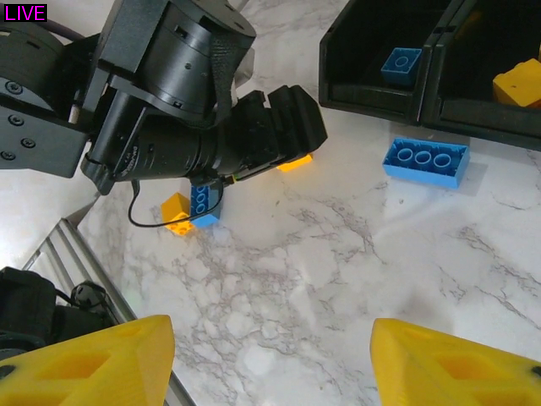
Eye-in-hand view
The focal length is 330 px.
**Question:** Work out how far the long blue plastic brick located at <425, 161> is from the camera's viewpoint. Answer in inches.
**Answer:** ~11.6 inches

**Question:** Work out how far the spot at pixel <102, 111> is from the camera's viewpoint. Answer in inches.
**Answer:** ~7.3 inches

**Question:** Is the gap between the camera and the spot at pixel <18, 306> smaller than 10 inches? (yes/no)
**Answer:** No

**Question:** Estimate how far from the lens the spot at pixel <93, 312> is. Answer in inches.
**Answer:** ~16.9 inches

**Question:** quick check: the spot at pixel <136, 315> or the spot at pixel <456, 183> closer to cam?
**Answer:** The spot at pixel <456, 183>

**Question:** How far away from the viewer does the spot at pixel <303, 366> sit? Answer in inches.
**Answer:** ~11.1 inches

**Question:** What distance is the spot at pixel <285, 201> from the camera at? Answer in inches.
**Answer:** ~14.7 inches

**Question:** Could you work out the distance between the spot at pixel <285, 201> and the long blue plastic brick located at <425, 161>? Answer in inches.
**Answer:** ~5.9 inches

